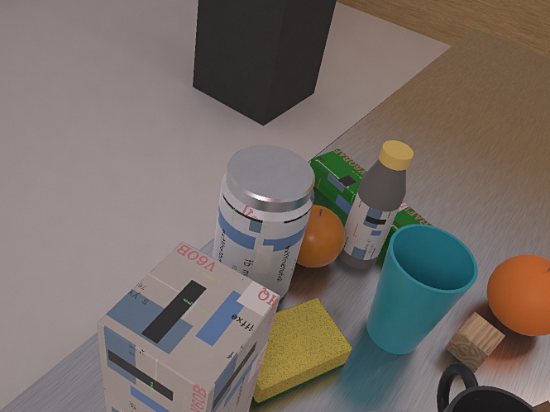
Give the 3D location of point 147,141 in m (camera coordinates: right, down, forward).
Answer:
(-0.465, -0.236, 1.898)

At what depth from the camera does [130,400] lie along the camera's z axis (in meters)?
0.280

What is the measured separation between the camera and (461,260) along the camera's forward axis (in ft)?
1.506

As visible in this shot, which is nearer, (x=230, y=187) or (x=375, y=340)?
(x=230, y=187)

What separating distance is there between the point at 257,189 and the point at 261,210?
1.8 cm

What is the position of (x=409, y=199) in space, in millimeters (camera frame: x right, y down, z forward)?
(176, -9, 670)

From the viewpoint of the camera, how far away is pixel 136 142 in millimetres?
1884

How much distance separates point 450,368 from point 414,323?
4.7cm

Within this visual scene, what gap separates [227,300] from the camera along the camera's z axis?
0.268 m

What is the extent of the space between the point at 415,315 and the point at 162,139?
5.274ft

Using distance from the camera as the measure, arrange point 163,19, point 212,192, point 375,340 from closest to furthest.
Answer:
point 375,340, point 212,192, point 163,19

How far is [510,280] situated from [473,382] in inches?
5.97

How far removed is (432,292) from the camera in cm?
41.4

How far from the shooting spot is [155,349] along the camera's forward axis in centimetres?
24.2

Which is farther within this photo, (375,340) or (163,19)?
(163,19)

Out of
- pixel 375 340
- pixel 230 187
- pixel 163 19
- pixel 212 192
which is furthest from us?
pixel 163 19

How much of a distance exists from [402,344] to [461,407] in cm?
9.3

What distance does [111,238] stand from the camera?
5.050ft

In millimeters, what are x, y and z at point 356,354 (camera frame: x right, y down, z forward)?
(76, 140, 488)

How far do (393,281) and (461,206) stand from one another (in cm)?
28.8

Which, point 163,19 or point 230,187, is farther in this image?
point 163,19

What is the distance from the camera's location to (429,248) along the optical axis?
47.9 centimetres

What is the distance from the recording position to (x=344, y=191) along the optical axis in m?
0.614
